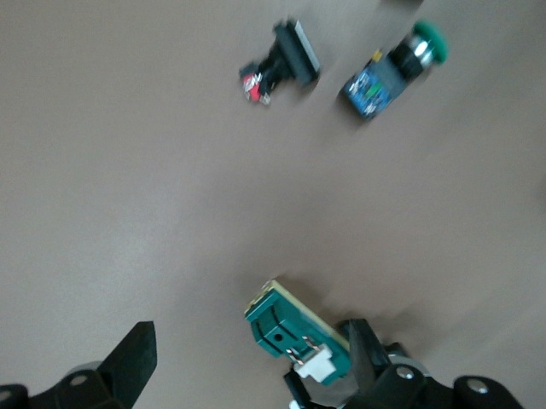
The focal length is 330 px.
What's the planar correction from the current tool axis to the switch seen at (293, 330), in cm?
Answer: right by 2.9 cm; down by 7.3 cm
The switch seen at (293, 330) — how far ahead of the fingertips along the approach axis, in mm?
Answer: 137 mm
